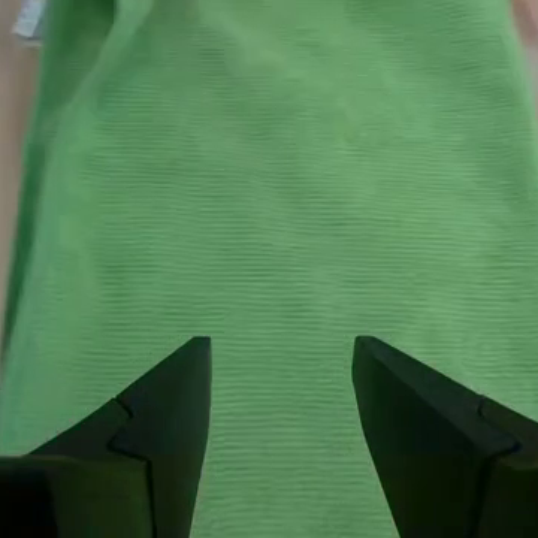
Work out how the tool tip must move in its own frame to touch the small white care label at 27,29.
My fingers reach the small white care label at 27,29 once I move 10.1 cm to the left, 7.9 cm up and 12.6 cm forward.
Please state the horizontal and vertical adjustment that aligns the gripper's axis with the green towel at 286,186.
In gripper coordinates, pointing the fingers straight at the green towel at 286,186 calls for a shift of 0.4 cm to the right and 2.0 cm up.
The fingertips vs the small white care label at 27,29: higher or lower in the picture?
The fingertips are lower in the picture.
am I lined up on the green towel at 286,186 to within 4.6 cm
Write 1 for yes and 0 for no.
1
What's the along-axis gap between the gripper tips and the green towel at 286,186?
The axial distance from the jaws to the green towel at 286,186 is 9.1 cm.
